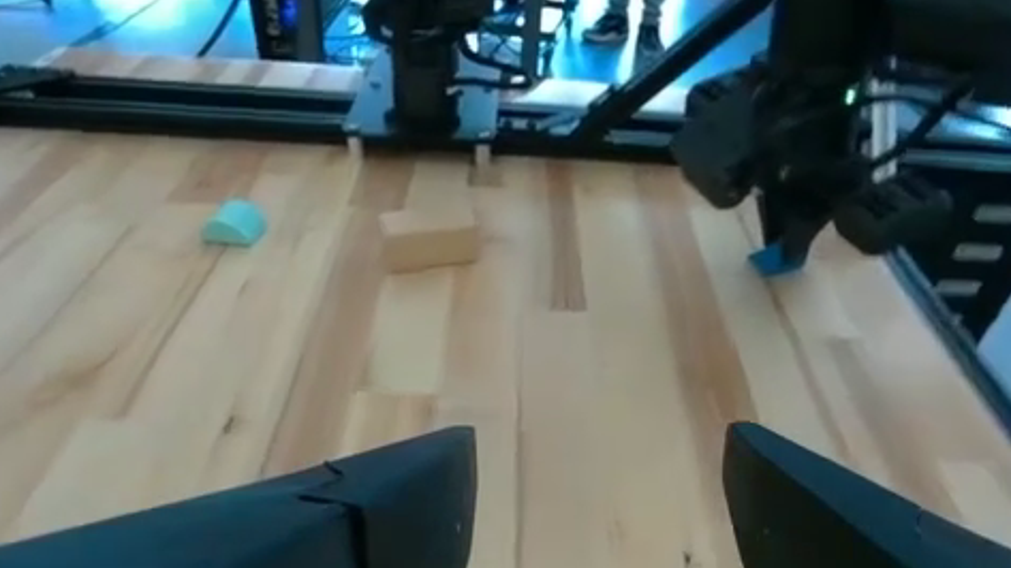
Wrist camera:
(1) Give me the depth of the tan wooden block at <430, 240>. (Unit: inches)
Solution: The depth is 18.1 inches.
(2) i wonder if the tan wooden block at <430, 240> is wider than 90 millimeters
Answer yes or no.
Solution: No.
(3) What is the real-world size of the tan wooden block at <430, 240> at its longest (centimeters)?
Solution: Roughly 6.2 centimeters.
